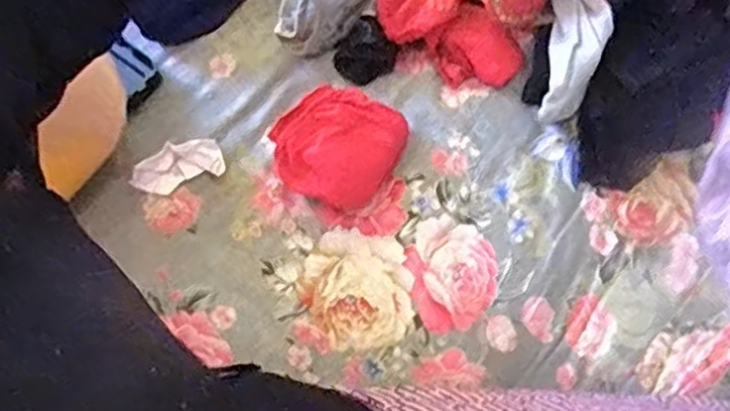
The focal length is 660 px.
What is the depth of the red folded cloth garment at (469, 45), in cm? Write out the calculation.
Edge pixels: (446, 22), (505, 85)
Actual size: about 7.5 cm
Size in the image = sqrt((505 - 446)^2 + (85 - 22)^2) = 86 px
Distance from the camera = focal length * actual size / size in the image = 660 * 7.5 / 86 = 57.6 cm
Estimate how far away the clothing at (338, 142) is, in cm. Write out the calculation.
Edge pixels: (280, 117), (391, 177)
Actual size: about 10.6 cm
Size in the image = sqrt((391 - 280)^2 + (177 - 117)^2) = 126 px
Distance from the camera = focal length * actual size / size in the image = 660 * 10.6 / 126 = 55.5 cm
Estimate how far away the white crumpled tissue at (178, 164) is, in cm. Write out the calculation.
Edge pixels: (130, 182), (221, 150)
Actual size: about 8.3 cm
Size in the image = sqrt((221 - 130)^2 + (182 - 150)^2) = 96 px
Distance from the camera = focal length * actual size / size in the image = 660 * 8.3 / 96 = 57.1 cm
